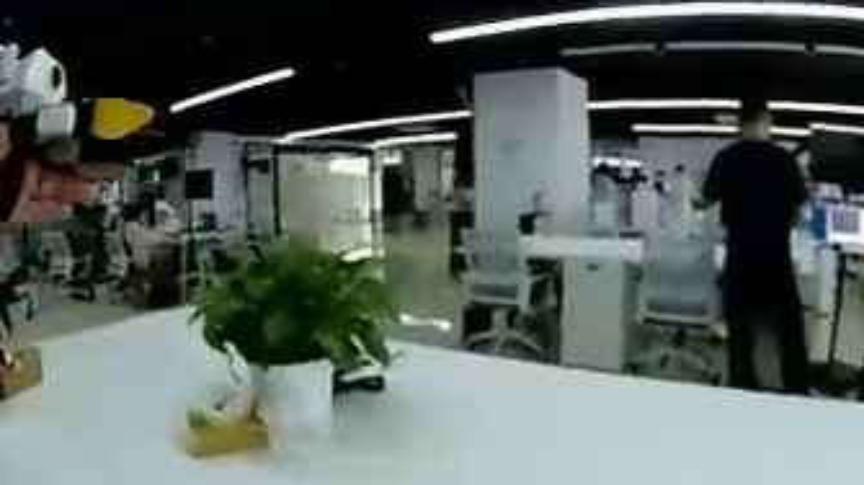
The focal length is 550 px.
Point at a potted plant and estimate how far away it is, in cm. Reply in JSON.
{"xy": [303, 310], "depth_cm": 86.8}
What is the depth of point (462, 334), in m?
4.232
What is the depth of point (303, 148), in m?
5.872
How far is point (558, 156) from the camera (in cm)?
561.2
